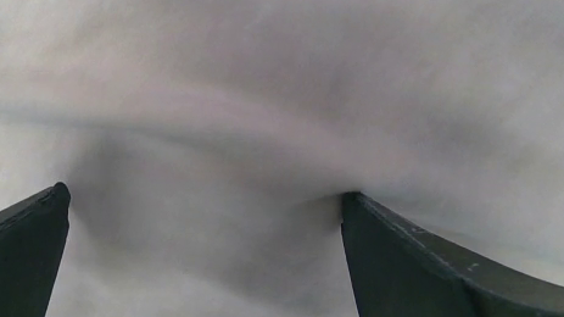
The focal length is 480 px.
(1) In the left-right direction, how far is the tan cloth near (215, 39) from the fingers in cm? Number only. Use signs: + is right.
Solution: +0.3
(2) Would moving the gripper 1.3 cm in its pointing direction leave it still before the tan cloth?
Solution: yes
